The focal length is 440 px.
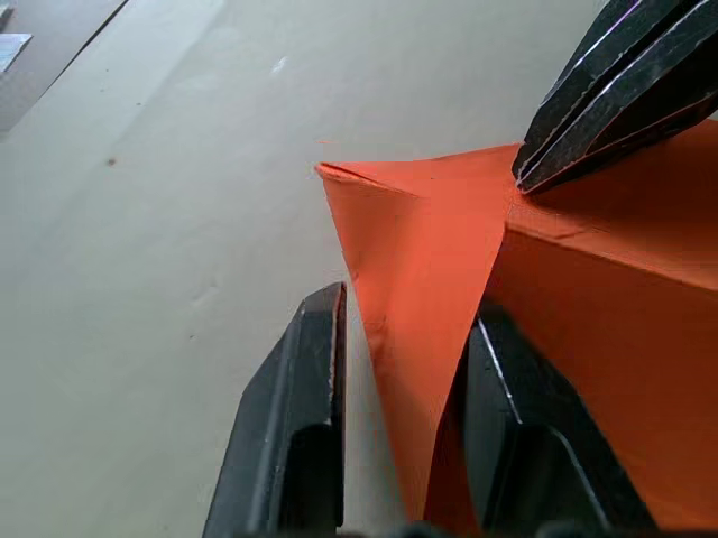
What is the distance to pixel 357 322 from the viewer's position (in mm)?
109

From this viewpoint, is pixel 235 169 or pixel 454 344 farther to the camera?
pixel 235 169

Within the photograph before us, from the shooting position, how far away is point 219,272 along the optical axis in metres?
0.130

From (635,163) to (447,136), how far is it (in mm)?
52

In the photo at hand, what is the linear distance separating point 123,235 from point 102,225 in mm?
12

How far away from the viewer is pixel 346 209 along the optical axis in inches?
4.80

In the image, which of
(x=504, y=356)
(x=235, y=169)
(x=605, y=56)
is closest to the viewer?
(x=504, y=356)

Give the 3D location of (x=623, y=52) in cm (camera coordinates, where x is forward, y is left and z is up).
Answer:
(9.1, -5.5, 4.5)

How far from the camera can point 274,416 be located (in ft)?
0.201

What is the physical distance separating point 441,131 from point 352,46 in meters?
0.057

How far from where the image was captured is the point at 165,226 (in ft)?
0.473

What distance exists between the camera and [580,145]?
0.323 ft

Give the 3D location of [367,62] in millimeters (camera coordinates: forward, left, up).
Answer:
(158, -3, 74)

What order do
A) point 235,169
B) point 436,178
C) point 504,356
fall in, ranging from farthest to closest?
point 235,169
point 436,178
point 504,356

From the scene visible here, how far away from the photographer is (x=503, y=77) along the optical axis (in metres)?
0.141

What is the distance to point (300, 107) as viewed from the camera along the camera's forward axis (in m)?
0.156

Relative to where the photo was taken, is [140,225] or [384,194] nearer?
[384,194]

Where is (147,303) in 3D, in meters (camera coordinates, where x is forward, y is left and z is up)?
(0.131, 0.063, -0.011)

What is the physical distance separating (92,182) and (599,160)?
0.168 meters

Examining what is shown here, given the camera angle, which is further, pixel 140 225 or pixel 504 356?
pixel 140 225

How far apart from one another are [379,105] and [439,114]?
0.020 meters

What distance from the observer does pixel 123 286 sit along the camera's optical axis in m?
0.136
